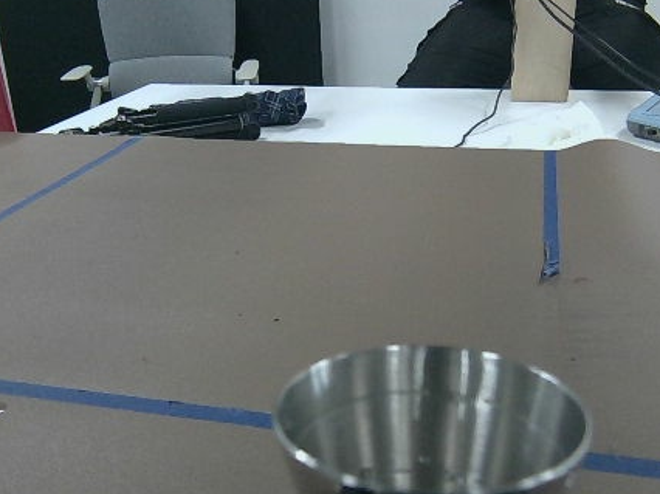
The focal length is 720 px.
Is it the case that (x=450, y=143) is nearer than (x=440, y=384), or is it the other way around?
(x=440, y=384)

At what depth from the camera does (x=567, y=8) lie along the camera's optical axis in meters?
1.140

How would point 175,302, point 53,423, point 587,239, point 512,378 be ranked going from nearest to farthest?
point 512,378, point 53,423, point 175,302, point 587,239

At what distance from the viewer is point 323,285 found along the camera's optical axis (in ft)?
1.393

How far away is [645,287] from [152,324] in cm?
27.5

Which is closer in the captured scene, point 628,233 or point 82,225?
point 628,233

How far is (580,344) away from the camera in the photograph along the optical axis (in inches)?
13.88

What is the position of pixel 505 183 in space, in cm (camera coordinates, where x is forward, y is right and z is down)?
(56.5, 13.9, -5.0)

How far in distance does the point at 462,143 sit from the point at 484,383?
830mm

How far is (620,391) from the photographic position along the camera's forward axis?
1.040 ft

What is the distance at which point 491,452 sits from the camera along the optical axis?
0.206 meters

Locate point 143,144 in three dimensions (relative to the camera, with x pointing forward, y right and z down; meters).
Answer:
(0.717, -0.183, -0.101)

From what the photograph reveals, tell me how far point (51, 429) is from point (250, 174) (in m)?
0.335

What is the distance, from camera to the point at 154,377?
350 millimetres

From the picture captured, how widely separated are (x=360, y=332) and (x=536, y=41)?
3.040 ft

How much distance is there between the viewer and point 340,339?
37.0cm

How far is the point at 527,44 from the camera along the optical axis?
1.166 meters

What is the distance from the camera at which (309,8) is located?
2.355m

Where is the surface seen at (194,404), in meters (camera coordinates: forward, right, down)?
(0.327, -0.061, 0.071)

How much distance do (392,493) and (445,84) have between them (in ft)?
4.528

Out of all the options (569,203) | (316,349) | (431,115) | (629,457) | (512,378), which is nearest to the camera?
(512,378)

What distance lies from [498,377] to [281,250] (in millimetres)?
273

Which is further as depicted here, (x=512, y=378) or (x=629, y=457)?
(x=629, y=457)
